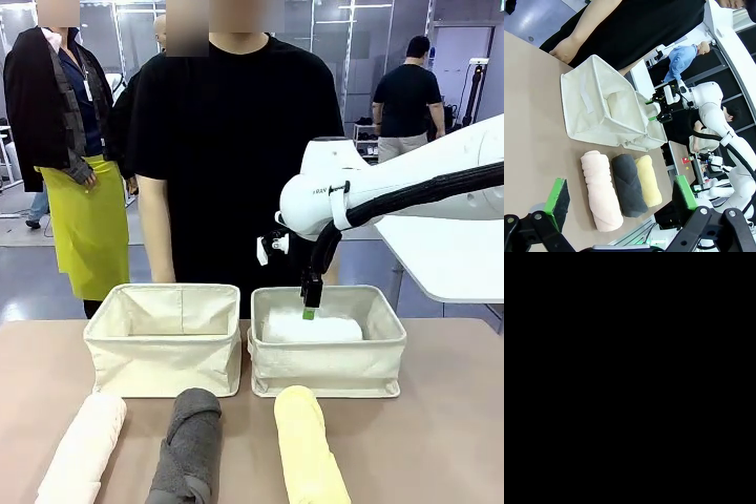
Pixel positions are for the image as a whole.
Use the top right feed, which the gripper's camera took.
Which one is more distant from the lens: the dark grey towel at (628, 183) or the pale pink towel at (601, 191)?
That's the dark grey towel.
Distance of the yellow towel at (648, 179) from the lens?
Somewhere near 73.7 centimetres.
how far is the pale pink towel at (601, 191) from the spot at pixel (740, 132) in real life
Looks like 400.8 centimetres.
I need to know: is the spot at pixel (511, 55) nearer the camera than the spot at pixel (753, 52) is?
Yes.
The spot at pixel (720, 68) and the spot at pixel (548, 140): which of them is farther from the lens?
It would be the spot at pixel (720, 68).
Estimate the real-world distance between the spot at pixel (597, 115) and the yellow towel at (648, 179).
Around 38.6 centimetres, point to point.
